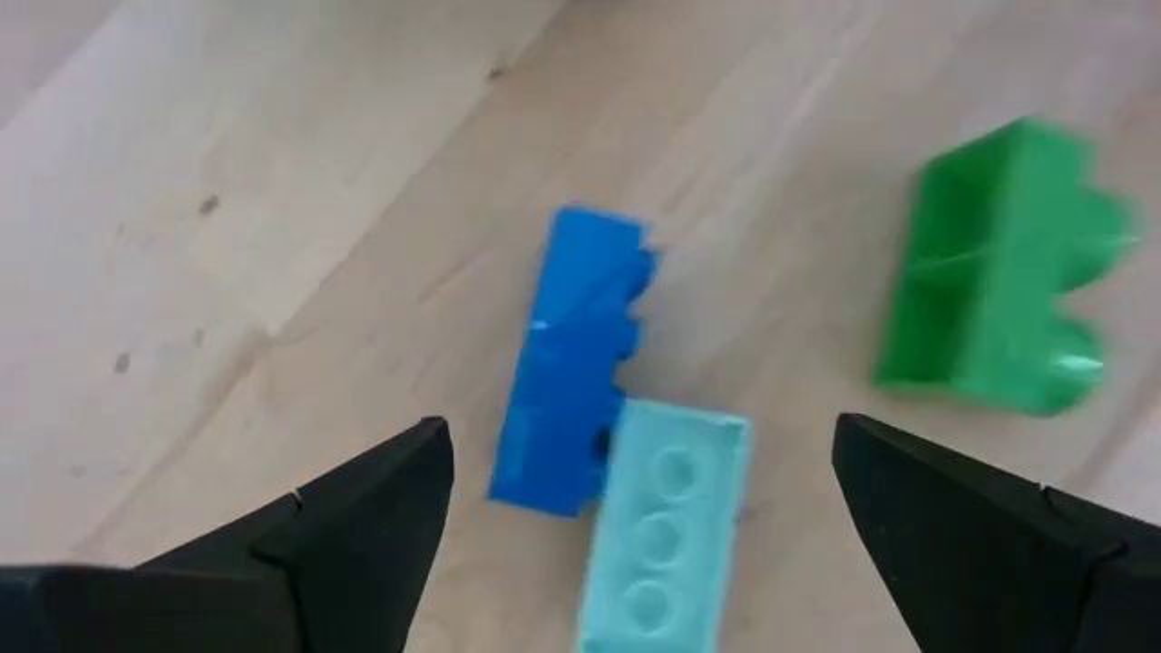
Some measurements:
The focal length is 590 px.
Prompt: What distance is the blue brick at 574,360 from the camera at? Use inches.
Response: 4.9in

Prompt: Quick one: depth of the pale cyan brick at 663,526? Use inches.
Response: 5.6in

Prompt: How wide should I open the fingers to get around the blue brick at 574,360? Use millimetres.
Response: 21mm

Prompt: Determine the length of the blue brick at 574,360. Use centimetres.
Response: 6.7cm

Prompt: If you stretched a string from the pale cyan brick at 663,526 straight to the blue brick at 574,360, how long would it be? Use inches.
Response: 2.0in

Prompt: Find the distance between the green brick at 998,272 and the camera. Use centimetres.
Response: 12.6cm

